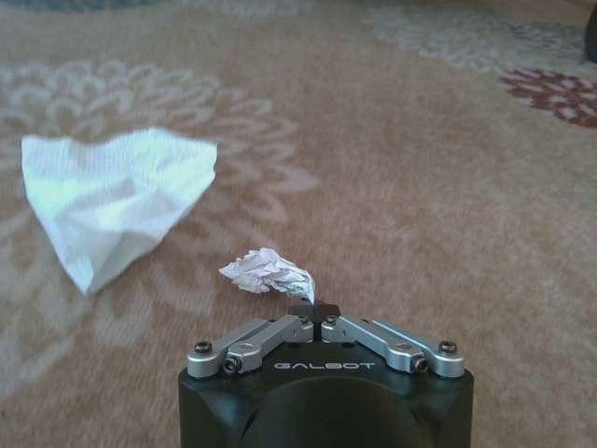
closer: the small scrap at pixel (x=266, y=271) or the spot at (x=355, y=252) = The small scrap at pixel (x=266, y=271).
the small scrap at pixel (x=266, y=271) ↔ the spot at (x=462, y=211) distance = 19.7 centimetres.
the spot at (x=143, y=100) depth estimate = 41.7 centimetres.
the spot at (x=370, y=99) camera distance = 47.5 centimetres.
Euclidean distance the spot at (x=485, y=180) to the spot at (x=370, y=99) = 18.8 centimetres.
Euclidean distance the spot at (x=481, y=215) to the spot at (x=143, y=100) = 37.8 centimetres.
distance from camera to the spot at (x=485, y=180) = 36.3 centimetres.
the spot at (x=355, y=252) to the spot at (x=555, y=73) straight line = 60.6 centimetres.
